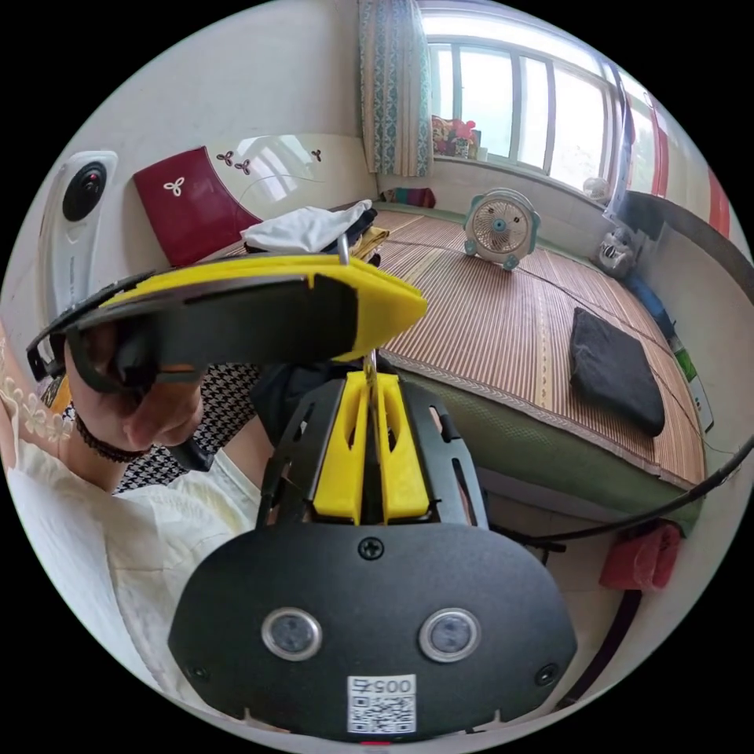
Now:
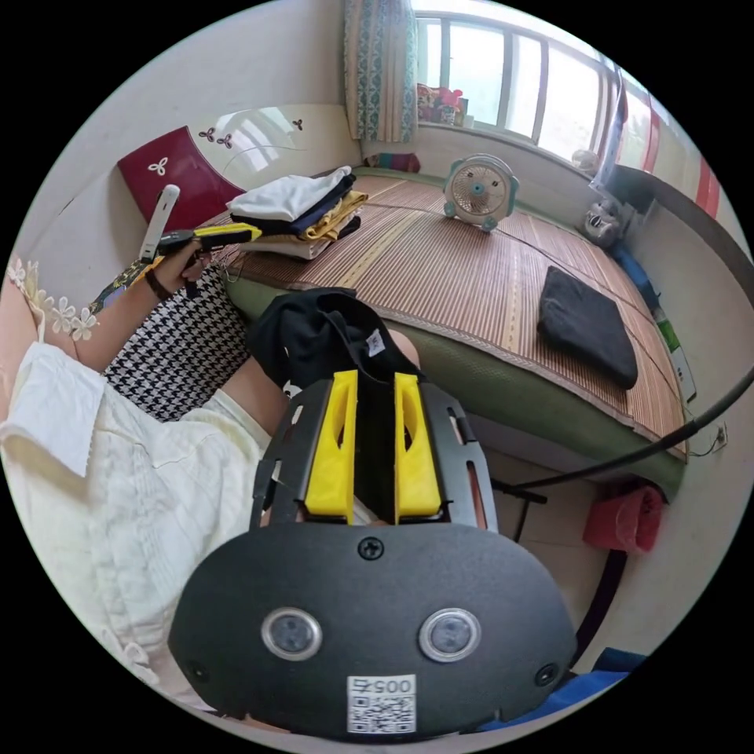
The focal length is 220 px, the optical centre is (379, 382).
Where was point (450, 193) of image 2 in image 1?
[471, 230]
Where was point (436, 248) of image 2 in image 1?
[460, 290]
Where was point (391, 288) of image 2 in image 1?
[415, 336]
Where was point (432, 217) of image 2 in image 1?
[452, 255]
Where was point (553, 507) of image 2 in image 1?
[572, 557]
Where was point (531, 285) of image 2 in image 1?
[559, 329]
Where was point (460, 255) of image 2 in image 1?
[485, 298]
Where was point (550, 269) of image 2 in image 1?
[577, 310]
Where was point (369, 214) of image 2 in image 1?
[388, 252]
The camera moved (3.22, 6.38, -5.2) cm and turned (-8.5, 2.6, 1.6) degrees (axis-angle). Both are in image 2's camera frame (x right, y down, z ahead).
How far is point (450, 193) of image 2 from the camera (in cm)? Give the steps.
Match in image 1: (471, 230)
Lens distortion: too large to triangulate
Depth ≈ 79.6 cm
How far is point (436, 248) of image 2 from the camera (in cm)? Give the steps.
Match in image 1: (460, 290)
Lens distortion: too large to triangulate
Depth ≈ 72.4 cm
